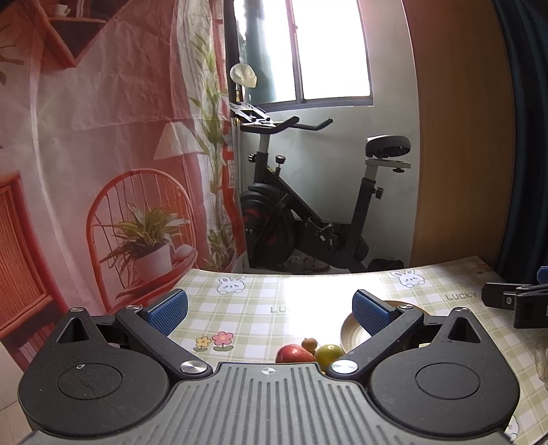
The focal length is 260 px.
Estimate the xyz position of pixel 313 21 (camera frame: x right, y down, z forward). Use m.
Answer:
(0.295, -1.386, 1.254)

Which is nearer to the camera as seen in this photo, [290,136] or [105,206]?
[105,206]

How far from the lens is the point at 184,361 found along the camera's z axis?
2.52 inches

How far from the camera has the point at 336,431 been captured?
3.9cm

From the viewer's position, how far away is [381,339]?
73 mm

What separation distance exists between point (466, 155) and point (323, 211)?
1033 mm

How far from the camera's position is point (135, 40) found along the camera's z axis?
0.562m

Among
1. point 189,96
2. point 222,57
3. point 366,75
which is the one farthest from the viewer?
point 366,75

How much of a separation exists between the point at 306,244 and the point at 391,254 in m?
0.564

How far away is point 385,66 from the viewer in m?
1.070

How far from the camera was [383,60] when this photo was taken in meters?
1.064

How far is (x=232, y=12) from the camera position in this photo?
1419mm

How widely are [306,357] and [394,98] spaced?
131.5 centimetres

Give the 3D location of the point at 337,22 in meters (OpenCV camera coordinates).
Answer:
(0.438, -1.338, 1.197)

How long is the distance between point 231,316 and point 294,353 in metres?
0.214

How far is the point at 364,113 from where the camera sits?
1199 mm

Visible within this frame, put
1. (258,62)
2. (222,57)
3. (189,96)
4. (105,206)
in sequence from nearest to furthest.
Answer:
(105,206) < (189,96) < (222,57) < (258,62)

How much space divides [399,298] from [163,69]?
98.9cm

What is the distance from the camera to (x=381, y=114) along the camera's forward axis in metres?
1.162

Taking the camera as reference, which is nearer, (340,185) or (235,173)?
(235,173)

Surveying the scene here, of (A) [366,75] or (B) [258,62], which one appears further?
(B) [258,62]

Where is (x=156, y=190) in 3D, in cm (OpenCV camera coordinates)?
(-34.7, -12.4, 73.1)

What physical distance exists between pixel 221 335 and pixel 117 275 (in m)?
0.366
